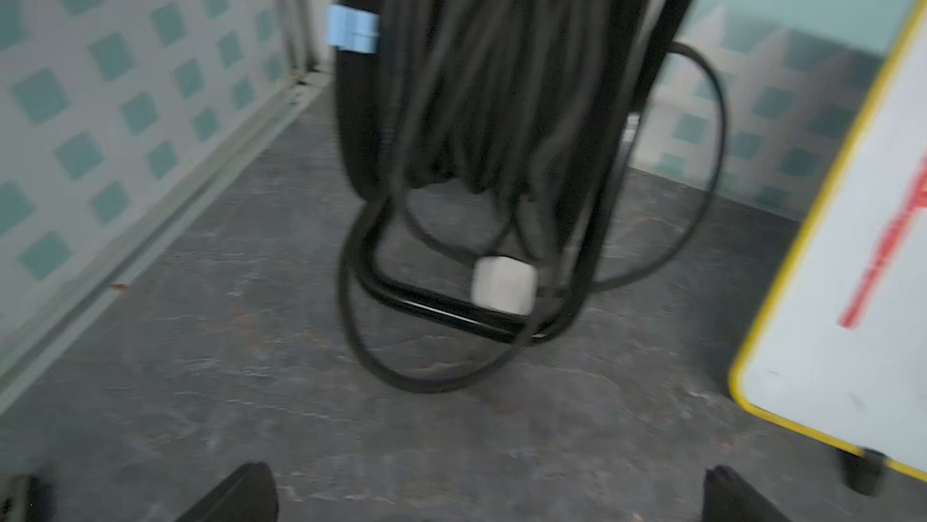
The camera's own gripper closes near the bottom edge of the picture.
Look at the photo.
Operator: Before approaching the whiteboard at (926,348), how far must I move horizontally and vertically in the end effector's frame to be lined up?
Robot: right: 283 mm, down: 96 mm
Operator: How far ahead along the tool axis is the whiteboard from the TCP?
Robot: 160 mm
